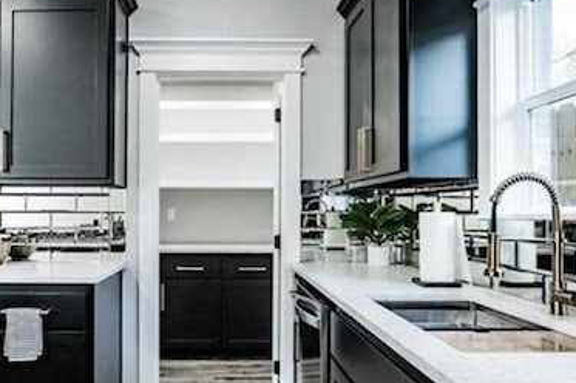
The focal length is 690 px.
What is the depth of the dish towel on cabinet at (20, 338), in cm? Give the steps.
Opposite edges: (23, 307), (23, 362)
Actual size ≈ 24.1 cm
Size in the image = 362 − 307 = 55 px
Depth = focal length × actual size ÷ size in the image = 690 × 24.1 ÷ 55 = 302.3 cm
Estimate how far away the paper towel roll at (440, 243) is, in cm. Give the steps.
Opposite edges: (442, 211), (442, 285)
Actual size ≈ 27.6 cm
Size in the image = 285 − 211 = 74 px
Depth = focal length × actual size ÷ size in the image = 690 × 27.6 ÷ 74 = 257.4 cm
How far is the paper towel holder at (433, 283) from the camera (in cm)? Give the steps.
Opposite edges: (411, 280), (462, 285)
Actual size ≈ 18.7 cm
Size in the image = √((462 − 411)² + (285 − 280)²) = 51 px
Depth = focal length × actual size ÷ size in the image = 690 × 18.7 ÷ 51 = 253.0 cm
